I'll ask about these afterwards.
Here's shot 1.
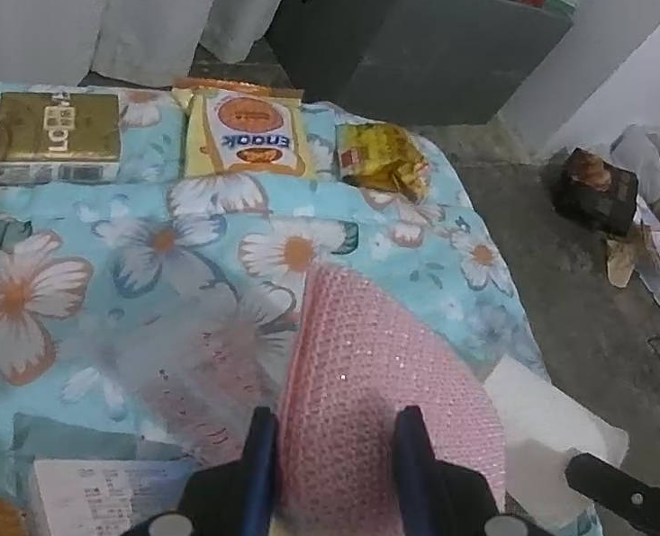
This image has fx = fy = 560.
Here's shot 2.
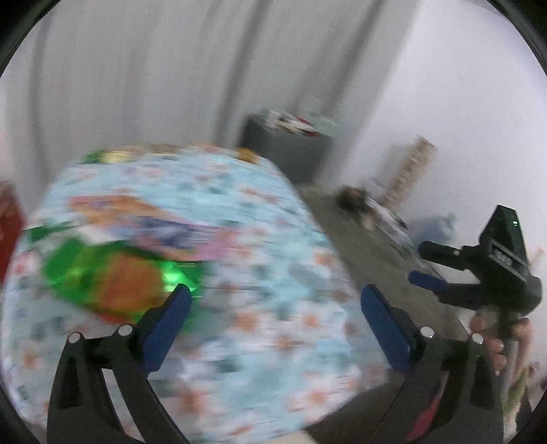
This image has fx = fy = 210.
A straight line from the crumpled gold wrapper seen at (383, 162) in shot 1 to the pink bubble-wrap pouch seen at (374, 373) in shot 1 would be 24 cm long.
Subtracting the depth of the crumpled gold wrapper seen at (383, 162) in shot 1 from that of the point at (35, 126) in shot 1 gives -10 cm.
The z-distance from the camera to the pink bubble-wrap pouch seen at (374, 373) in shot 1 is 13 cm.
